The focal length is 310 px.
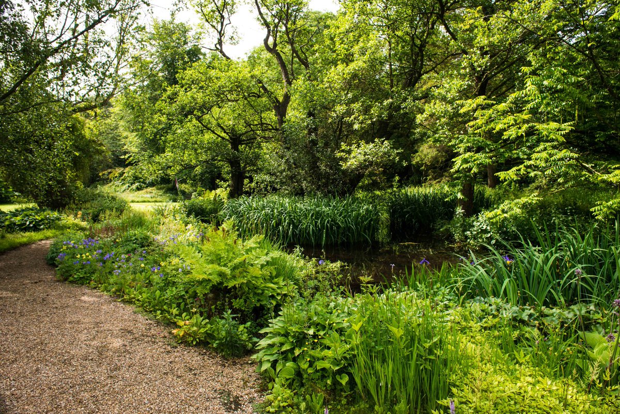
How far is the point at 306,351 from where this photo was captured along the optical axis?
7.47ft

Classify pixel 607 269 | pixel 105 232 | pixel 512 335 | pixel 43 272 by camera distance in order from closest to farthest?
pixel 512 335 → pixel 607 269 → pixel 43 272 → pixel 105 232

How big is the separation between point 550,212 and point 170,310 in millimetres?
7054

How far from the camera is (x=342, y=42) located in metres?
10.2

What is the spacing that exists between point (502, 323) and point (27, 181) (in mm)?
7906

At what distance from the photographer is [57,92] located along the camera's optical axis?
6531mm

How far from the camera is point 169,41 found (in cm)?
1605

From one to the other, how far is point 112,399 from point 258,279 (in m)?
1.43

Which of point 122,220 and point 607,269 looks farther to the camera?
point 122,220

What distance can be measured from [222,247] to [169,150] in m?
9.22

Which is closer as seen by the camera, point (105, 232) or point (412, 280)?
point (412, 280)

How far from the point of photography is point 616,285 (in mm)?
2725

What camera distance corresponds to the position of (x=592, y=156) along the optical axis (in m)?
5.62

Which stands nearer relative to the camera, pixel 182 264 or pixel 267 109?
pixel 182 264

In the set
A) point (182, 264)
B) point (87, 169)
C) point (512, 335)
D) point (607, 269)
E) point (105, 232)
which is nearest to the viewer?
point (512, 335)

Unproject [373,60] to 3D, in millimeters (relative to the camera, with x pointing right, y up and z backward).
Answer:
(1729, 3962, -8516)

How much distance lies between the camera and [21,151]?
19.2 feet

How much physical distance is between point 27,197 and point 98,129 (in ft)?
22.4

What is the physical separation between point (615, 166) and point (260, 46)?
15164mm

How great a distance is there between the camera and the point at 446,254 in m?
6.85

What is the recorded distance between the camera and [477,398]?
1.50 m

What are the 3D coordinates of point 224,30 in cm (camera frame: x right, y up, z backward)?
(-345, 710, -1267)

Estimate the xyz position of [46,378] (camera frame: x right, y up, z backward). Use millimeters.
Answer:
(-1856, -1207, -2211)
